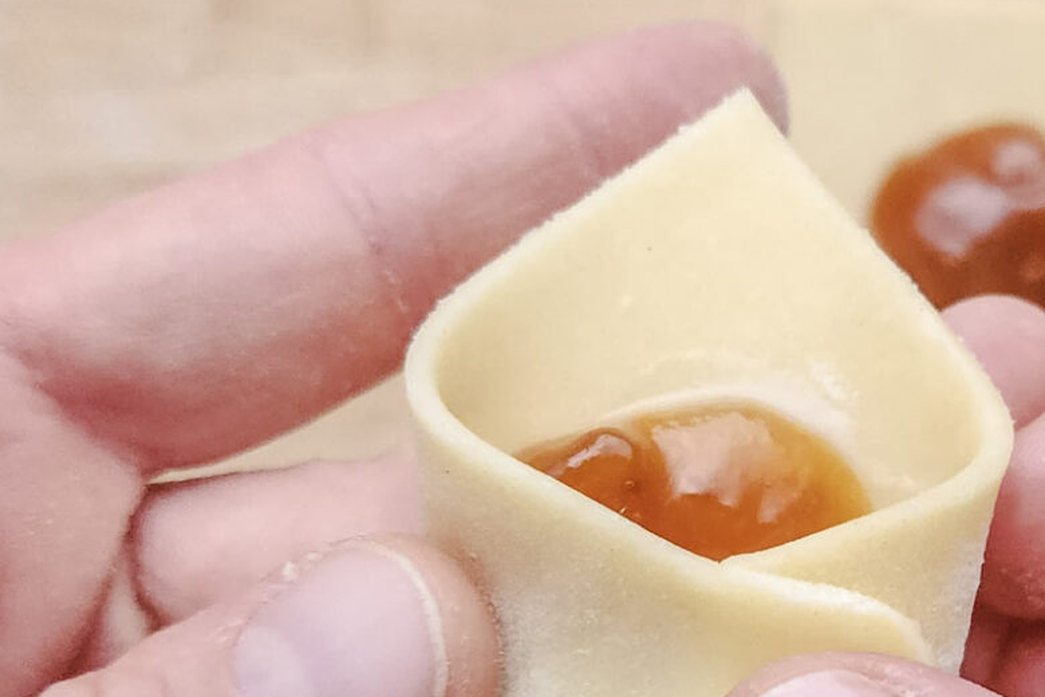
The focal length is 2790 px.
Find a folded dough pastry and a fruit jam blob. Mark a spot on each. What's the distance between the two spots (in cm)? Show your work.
Folded dough pastry: pixel (662, 664), depth ≈ 18.4 cm
Fruit jam blob: pixel (710, 476), depth ≈ 18.8 cm
Gap in the image plane ≈ 1.3 cm
Depth gap = 18.8 - 18.4 = 0.4 cm
Distance = sqrt(gap in the image plane^2 + depth gap^2) = sqrt(1.3^2 + 0.4^2) = 1.4 cm
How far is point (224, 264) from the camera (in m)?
0.235
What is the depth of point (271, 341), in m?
0.239
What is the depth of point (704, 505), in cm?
18.8
